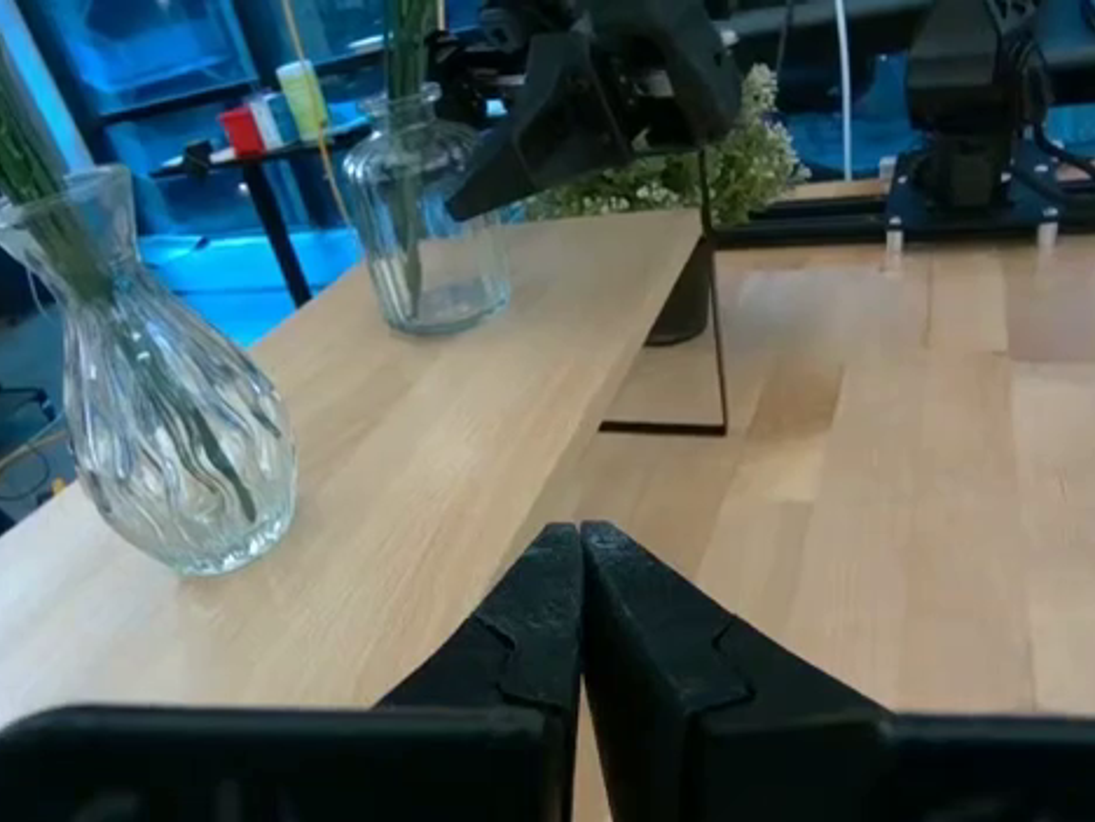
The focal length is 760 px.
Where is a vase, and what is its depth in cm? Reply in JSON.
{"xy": [176, 422], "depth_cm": 20.8}
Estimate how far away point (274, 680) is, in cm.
19.4
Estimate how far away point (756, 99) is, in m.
0.509
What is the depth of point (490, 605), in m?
0.078
